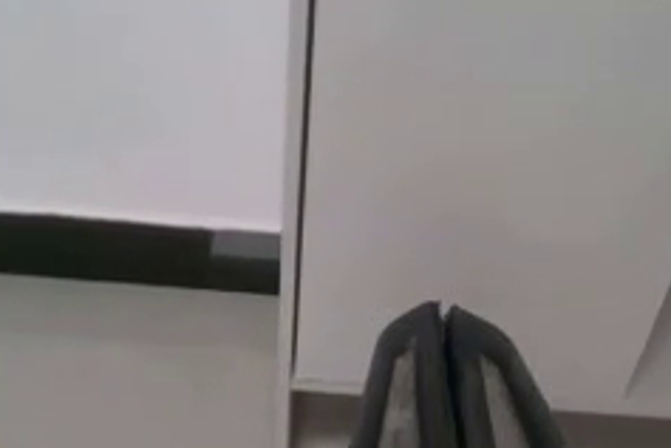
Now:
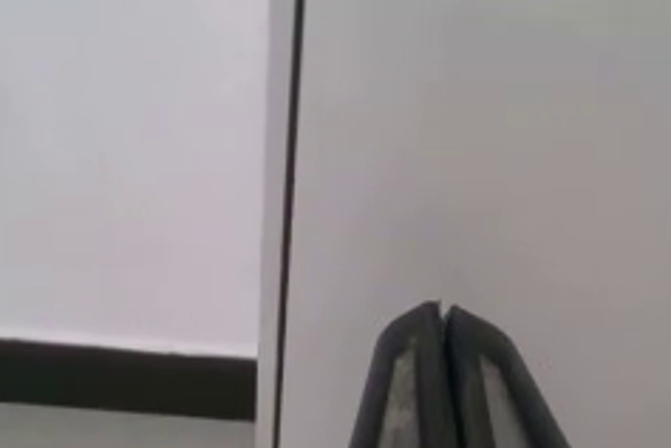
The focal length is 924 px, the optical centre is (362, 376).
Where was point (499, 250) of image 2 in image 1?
[489, 71]
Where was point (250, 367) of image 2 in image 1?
[270, 240]
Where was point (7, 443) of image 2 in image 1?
[51, 310]
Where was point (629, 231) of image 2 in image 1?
[596, 53]
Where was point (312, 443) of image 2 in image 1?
[333, 256]
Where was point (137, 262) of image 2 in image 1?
[169, 140]
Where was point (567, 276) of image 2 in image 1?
[546, 95]
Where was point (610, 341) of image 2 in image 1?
[583, 157]
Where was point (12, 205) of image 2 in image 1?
[58, 86]
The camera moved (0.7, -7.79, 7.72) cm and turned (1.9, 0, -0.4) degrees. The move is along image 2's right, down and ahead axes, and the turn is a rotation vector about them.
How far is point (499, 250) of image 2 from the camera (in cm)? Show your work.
Match in image 1: (489, 71)
Lens distortion: small
With the camera's turn undone = (489, 71) rotated by (-1.9, 0, 0.4) degrees = (490, 106)
Shift in y = 106 - 250 = -144 px
Pixels from centre = 106 - 376 = -270 px
Depth = (focal length · move down - pixels from centre · move ahead) / shift = (924 · (-7.79) - (-270) · 7.72) / (-144) = (-7197.96 - (-2084.4)) / (-144) = -5113.56 / (-144) = 35.5 cm
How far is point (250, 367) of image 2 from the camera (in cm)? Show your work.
Match in image 1: (270, 240)
Lens distortion: small
With the camera's turn undone = (270, 240) rotated by (-1.9, 0, 0.4) degrees = (271, 271)
Shift in y = 271 - 367 = -96 px
Pixels from centre = 271 - 376 = -105 px
Depth = (focal length · move down - pixels from centre · move ahead) / shift = (924 · (-7.79) - (-105) · 7.72) / (-96) = (-7197.96 - (-810.6)) / (-96) = -6387.36 / (-96) = 66.5 cm
